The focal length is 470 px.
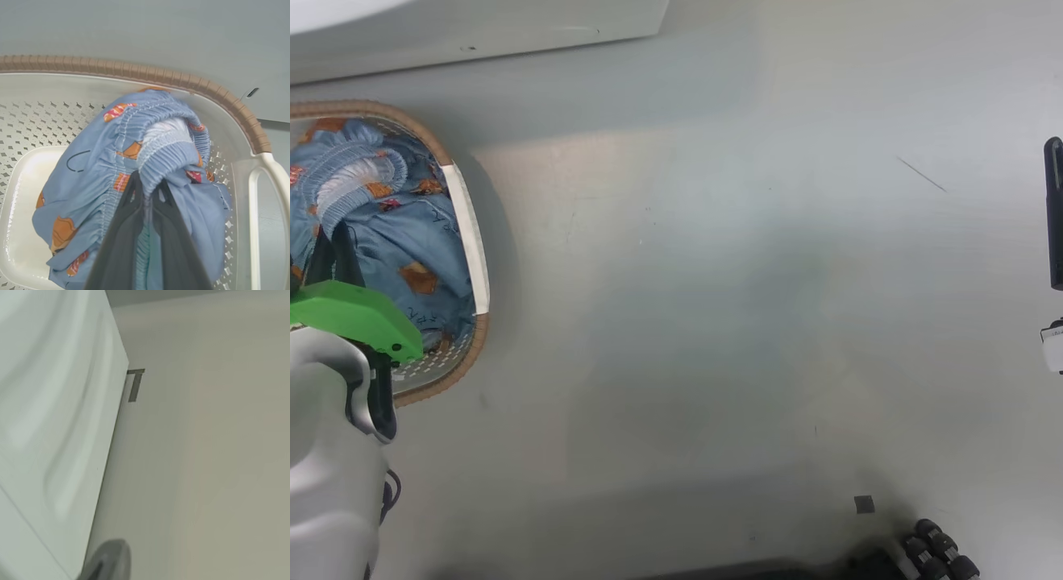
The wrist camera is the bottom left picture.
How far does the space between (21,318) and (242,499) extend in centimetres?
28.9

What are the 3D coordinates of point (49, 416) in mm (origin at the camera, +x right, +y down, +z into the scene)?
(-92, -15, 477)

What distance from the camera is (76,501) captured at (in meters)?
0.51

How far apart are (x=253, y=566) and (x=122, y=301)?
0.71 m

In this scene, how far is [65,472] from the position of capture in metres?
0.50

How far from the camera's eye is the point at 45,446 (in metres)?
0.46

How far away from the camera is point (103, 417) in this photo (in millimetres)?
645

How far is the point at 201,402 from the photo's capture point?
709 millimetres

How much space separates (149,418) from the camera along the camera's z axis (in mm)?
706

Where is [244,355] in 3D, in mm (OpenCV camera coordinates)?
(156, -125, 779)

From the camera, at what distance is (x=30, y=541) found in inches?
15.73

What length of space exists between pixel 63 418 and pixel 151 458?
0.537 feet

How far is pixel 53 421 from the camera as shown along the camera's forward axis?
1.590 ft

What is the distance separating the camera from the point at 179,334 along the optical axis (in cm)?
87.8

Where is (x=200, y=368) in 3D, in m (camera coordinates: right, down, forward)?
(0.086, -0.103, 0.778)

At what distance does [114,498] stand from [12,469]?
0.728ft
